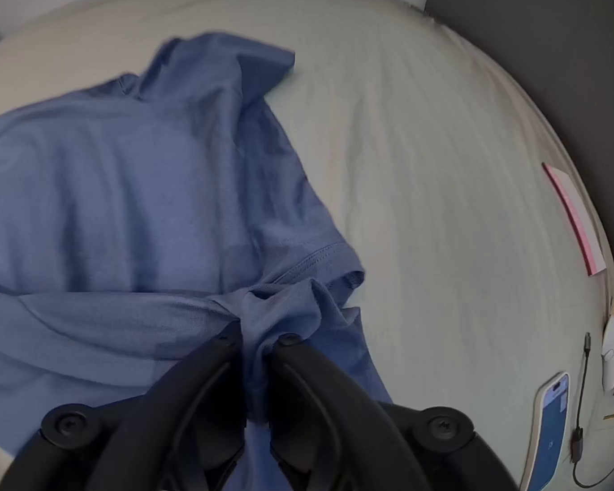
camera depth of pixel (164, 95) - 0.176m.
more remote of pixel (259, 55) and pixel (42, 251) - Pixel (259, 55).
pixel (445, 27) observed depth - 0.627m.
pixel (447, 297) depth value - 0.170m.
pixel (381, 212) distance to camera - 0.186m.
